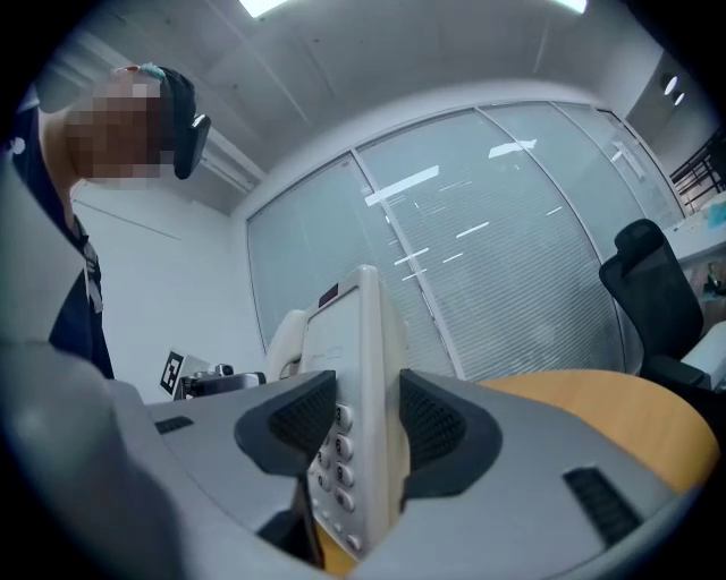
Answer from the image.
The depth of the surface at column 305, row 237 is 1064 mm.
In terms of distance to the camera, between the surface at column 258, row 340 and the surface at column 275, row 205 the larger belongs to the surface at column 275, row 205.
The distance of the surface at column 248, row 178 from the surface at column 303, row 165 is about 585 mm.
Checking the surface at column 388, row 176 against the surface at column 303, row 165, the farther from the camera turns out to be the surface at column 303, row 165.
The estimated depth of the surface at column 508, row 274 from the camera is 699 mm.
